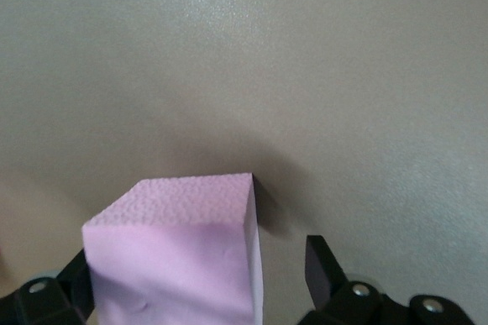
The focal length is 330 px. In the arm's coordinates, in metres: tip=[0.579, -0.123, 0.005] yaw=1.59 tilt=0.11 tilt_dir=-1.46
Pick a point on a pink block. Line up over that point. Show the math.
Pink block: at (173, 250)
Spot straight below the gripper: (210, 251)
Offset right in the picture ≈ -0.004 m
Offset up in the picture ≈ 0.024 m
Picture right, in the arm's axes = (cos(yaw), sin(yaw)) = (cos(1.59), sin(1.59)) = (-0.019, 1.000)
Picture up, in the arm's axes = (-sin(yaw), cos(yaw)) = (-1.000, -0.019)
Move = offset right · picture right + offset up · picture up = -0.004 · (-0.019, 1.000) + 0.024 · (-1.000, -0.019) = (-0.024, -0.004) m
Target = tip + move = (0.579, -0.123) + (-0.024, -0.004) = (0.555, -0.127) m
Distance to move = √((-0.024)² + (-0.004)²) = 0.024 m
Already lined up (within 0.02 m)? 0.024 ≥ 0.02, so no
